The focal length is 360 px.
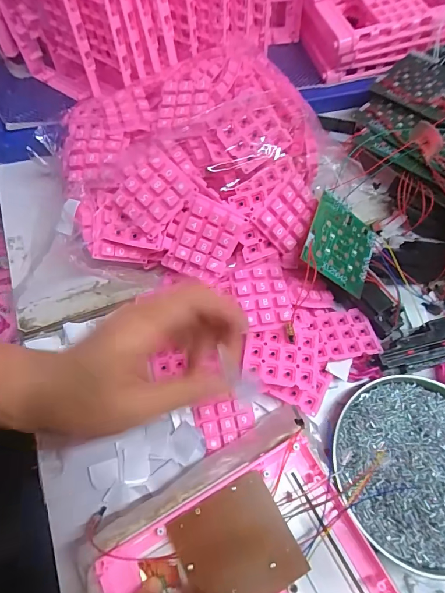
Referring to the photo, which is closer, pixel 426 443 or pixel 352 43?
pixel 426 443

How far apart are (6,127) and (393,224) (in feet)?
1.470

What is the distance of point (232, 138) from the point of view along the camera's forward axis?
30.3 cm

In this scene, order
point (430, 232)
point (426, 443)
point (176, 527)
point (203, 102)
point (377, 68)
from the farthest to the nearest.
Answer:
point (377, 68) → point (430, 232) → point (203, 102) → point (426, 443) → point (176, 527)

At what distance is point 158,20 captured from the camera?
1.222 feet

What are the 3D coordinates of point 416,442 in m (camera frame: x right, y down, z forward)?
(0.150, 0.113, 0.282)

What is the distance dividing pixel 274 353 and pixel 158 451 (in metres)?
0.126

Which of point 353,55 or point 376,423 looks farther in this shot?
point 353,55

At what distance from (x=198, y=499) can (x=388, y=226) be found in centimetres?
32.0

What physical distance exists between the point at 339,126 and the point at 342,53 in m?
0.081

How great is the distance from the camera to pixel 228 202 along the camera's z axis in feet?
1.008

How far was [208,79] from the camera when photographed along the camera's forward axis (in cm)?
33.5

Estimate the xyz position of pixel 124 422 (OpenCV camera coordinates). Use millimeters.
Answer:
(-58, 74, 214)

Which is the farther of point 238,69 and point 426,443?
point 238,69

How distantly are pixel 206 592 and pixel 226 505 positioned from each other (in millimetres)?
50

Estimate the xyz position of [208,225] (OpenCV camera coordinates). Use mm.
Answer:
(-12, -58, 295)

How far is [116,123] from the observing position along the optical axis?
1.074 ft

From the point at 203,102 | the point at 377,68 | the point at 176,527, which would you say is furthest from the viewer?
the point at 377,68

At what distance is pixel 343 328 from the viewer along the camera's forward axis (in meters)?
0.326

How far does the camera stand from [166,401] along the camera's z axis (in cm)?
21.4

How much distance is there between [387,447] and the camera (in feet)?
0.934

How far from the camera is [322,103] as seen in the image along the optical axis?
18.23 inches

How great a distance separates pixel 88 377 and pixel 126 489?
13.6cm
